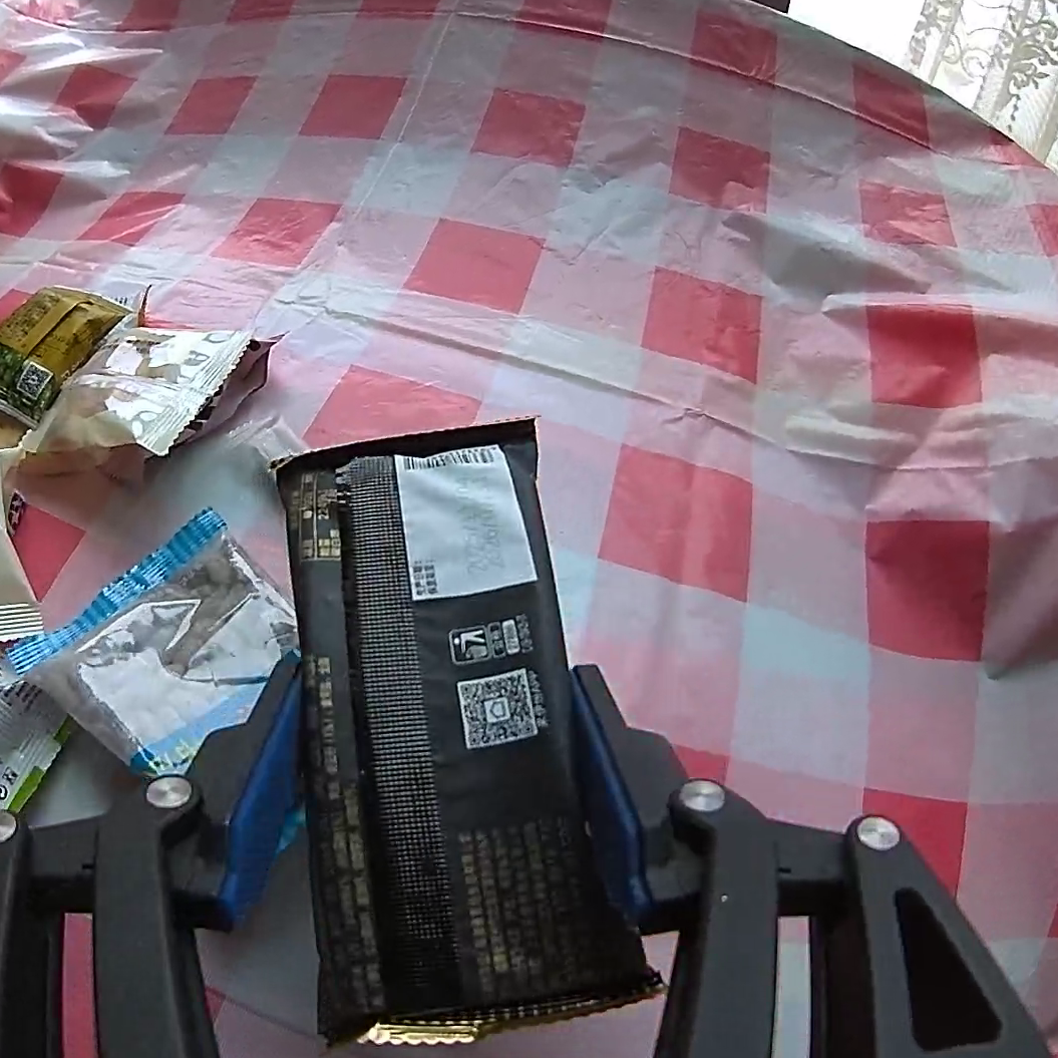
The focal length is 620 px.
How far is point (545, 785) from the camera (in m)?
0.099
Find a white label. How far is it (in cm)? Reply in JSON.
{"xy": [459, 503], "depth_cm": 13.1}
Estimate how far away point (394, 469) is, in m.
0.137
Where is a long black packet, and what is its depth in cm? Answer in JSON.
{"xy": [465, 915], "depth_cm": 8.9}
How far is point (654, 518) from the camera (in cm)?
21.2
